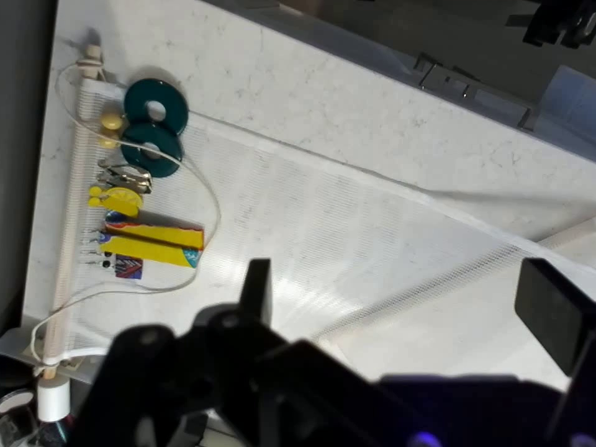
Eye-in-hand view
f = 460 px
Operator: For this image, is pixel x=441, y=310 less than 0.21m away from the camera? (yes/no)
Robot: no
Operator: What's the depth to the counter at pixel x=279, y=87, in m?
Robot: 0.392
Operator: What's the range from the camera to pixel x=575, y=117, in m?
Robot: 1.075
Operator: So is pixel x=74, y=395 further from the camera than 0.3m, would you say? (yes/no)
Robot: yes
